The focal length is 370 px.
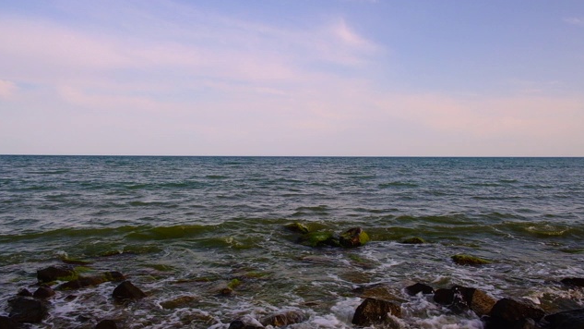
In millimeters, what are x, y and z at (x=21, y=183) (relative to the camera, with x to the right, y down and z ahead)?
(-25589, 1803, 34969)

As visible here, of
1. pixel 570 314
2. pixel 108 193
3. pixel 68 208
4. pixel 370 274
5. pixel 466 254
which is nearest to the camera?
pixel 570 314

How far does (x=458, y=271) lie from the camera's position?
1130 centimetres

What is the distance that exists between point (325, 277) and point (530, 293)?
5251mm

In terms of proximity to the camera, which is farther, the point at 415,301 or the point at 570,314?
the point at 415,301

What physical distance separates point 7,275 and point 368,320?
10169 mm

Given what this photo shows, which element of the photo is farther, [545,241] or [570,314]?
[545,241]

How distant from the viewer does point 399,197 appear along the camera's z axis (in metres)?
28.4

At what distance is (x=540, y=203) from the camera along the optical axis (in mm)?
25946

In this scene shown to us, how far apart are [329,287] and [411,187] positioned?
2845 cm

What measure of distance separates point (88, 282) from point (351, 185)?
30482mm

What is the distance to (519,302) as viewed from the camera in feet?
27.2

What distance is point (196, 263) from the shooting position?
12011mm

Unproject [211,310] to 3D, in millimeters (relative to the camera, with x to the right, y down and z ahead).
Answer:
(-1792, 3269, 8243)

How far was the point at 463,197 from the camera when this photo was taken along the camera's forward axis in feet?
95.2

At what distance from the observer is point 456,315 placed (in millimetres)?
8002

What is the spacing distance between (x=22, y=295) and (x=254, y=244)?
7.50 metres

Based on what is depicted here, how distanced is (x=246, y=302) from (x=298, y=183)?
31134mm

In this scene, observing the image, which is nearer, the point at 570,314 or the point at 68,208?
the point at 570,314

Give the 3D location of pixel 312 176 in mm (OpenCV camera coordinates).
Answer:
(2767, 1716, 50308)

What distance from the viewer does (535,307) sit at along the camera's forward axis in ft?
27.8

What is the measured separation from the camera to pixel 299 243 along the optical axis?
48.4ft

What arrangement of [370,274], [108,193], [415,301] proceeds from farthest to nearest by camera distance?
[108,193] → [370,274] → [415,301]
